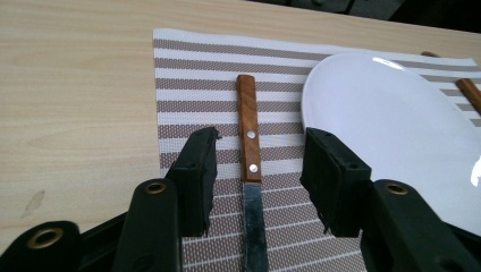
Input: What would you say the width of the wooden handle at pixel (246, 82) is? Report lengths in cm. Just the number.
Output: 1.4
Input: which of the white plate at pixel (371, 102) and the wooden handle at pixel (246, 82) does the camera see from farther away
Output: white plate
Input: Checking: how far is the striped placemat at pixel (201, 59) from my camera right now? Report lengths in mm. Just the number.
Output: 226
